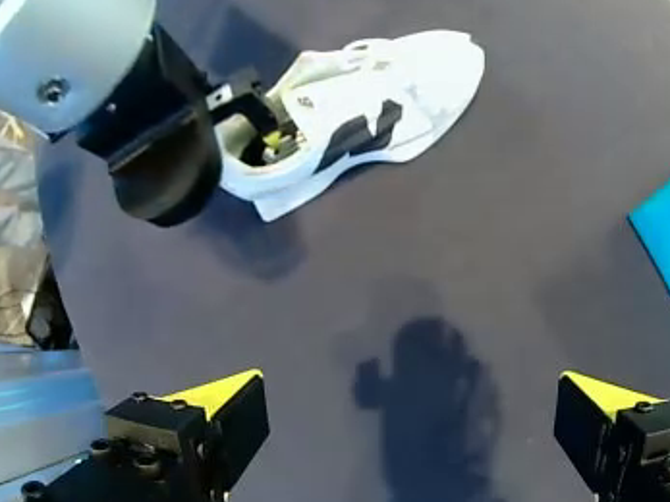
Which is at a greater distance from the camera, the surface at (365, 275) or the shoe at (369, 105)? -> surface at (365, 275)
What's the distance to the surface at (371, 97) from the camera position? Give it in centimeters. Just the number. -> 33.8
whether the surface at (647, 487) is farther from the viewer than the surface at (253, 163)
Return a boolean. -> false
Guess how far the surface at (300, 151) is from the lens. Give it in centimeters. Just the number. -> 34.1
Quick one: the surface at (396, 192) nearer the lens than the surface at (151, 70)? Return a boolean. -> false
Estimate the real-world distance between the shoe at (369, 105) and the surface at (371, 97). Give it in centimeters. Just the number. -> 0.8
